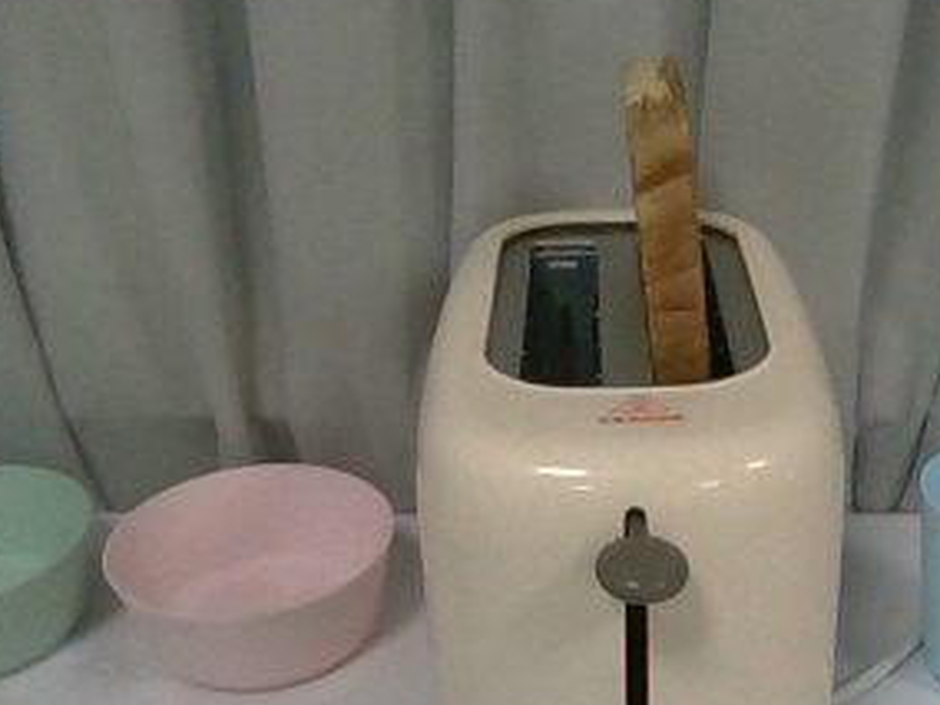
With columns numbered from the left edge, is the column shift that would bring the pink bowl located at (253, 574) to the centre negative or positive? Answer: positive
Someone directly in front of the camera, looking back at it, wants to face the cream toaster. Should they turn left or right? Answer: left
